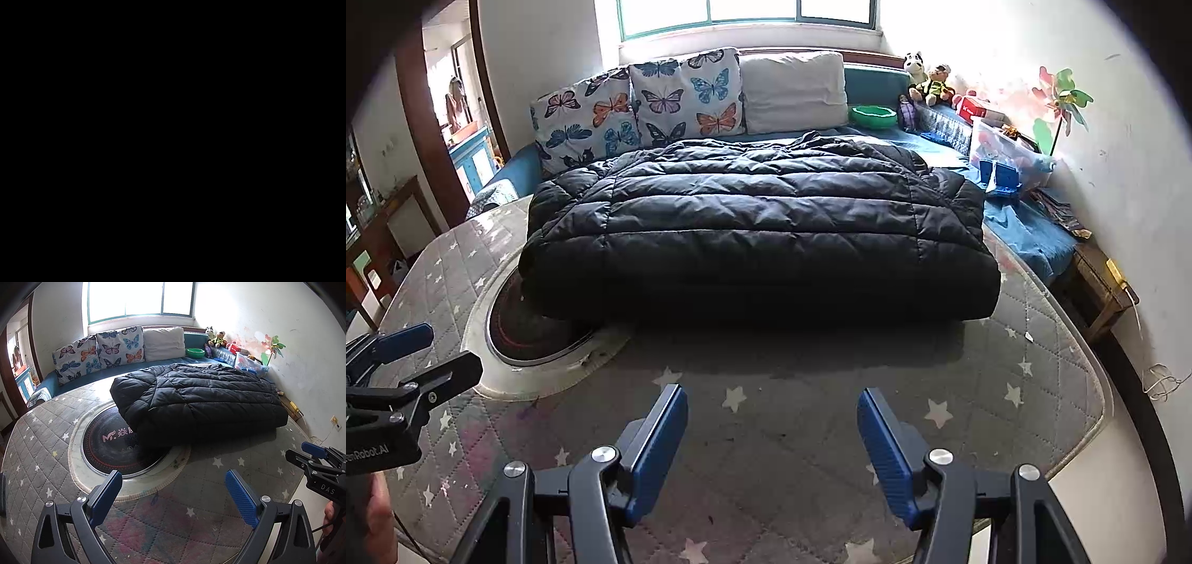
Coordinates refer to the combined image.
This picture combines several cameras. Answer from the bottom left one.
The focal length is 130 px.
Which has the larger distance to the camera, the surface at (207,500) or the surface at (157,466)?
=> The surface at (157,466).
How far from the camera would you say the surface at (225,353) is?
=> 152.7 cm.
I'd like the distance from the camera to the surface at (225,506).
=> 19.7 cm.
